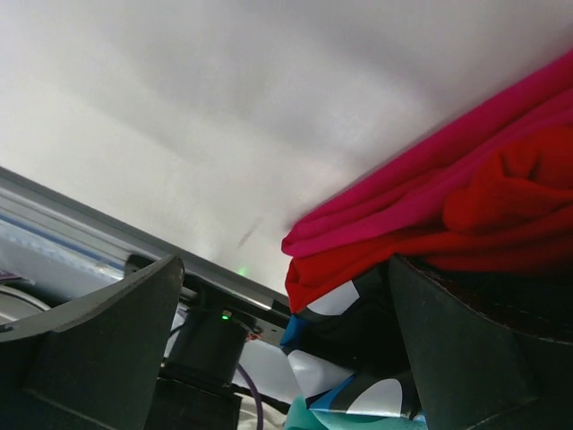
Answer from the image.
Q1. Let me know whether the surface at <465, 28> is farther from the camera than 0.037 m. (Y/N)
A1. Y.

Q2. Let me know whether the surface at <431, 171> is farther from the camera than 0.18 m. (Y/N)
A2. N.

Q3. Let me know whether the surface at <112, 366> is farther from the camera than 0.2 m. (Y/N)
A3. N.

Q4. Let me know whether the surface at <142, 90> is farther from the camera than 0.2 m. (Y/N)
A4. N.

Q5. Let me know whether the surface at <443, 314> is farther from the camera than 0.04 m. (Y/N)
A5. Y.

Q6. Let me know whether the surface at <241, 134> is farther from the camera than 0.2 m. (Y/N)
A6. N.

Q7. Distance of the surface at <427, 175> from the lens (metres)? No need to be exact.
A7. 0.12 m.

Q8. If you stretched a string from the surface at <443, 314> straight to the surface at <431, 171>, how long would it be (metres)? No need to be exact.
A8. 0.05 m.

